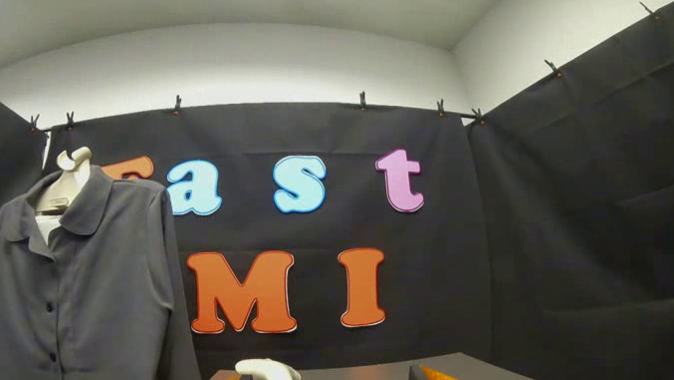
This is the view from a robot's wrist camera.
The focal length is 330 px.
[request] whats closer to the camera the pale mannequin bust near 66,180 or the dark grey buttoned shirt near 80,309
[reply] The dark grey buttoned shirt
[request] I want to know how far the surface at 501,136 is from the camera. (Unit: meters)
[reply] About 1.289 meters
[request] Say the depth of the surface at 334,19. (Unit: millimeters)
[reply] About 2543 millimeters
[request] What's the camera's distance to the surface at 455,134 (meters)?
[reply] About 1.454 meters
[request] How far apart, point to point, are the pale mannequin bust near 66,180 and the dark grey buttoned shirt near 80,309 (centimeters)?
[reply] About 29.7 centimeters
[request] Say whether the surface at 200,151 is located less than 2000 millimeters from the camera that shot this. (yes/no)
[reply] Yes
